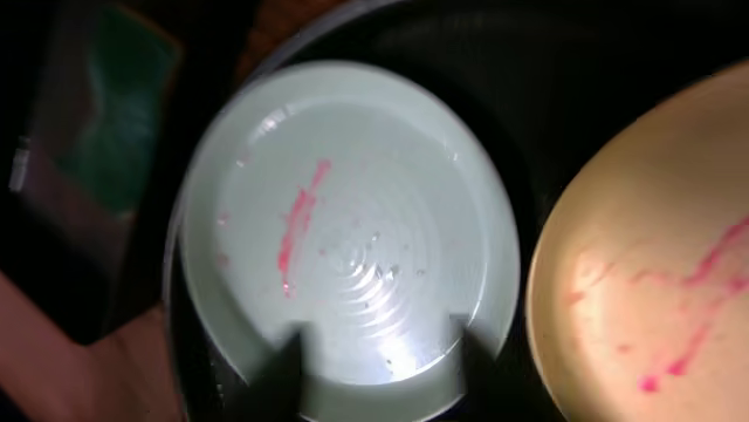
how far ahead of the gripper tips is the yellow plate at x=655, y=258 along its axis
5.1 centimeters along the approach axis.
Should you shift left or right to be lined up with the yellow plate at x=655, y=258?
Right.
